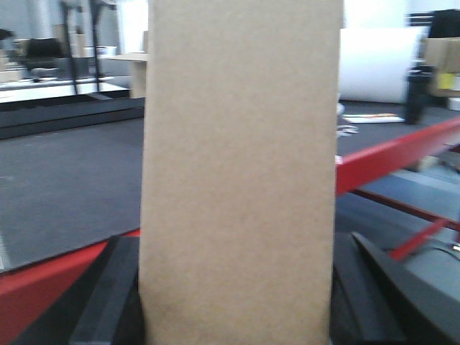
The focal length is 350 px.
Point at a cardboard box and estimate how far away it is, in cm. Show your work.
Location: (241, 164)
Endpoints: (143, 168), (334, 176)
Size in the image = sqrt((334 - 143)^2 + (176 - 168)^2) = 191 px
Real size: about 5.0 cm
Distance from the camera = focal length * real size / size in the image = 350 * 5.0 / 191 = 9.2 cm
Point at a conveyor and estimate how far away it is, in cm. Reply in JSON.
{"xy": [65, 180], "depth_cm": 86.1}
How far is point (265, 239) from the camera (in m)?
0.094
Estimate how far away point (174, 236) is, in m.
0.092
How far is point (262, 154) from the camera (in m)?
0.094
